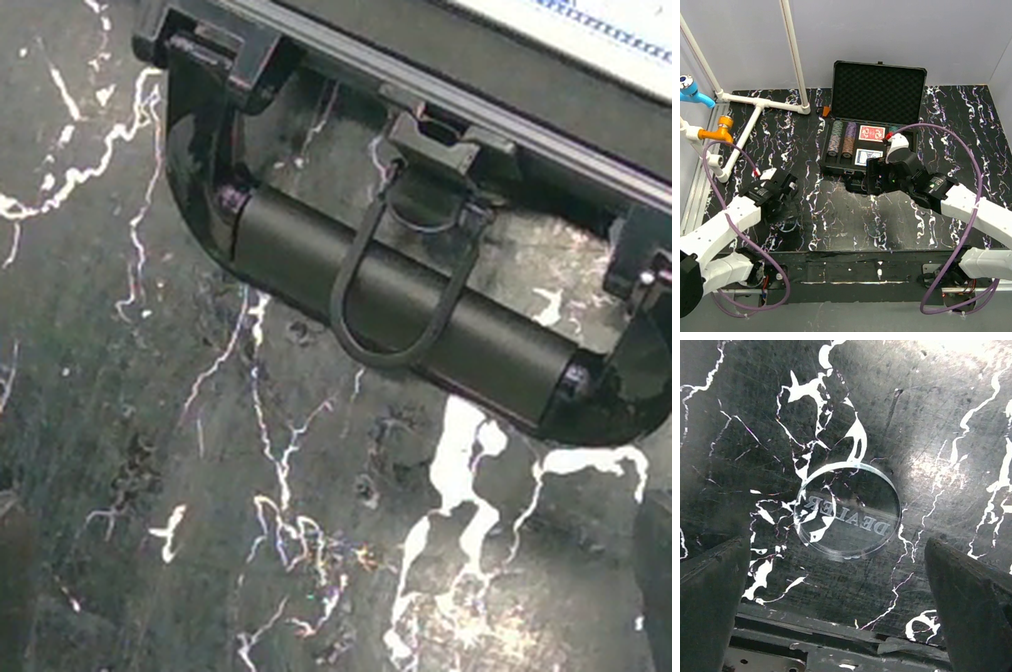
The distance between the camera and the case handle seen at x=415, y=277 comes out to 25 centimetres.
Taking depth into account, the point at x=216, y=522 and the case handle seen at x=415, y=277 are 9 centimetres apart.
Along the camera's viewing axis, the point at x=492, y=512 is 27 centimetres out.
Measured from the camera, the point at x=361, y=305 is 26 centimetres away.
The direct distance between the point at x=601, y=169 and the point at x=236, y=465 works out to 13 centimetres.
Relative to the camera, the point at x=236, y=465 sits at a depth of 29 centimetres.
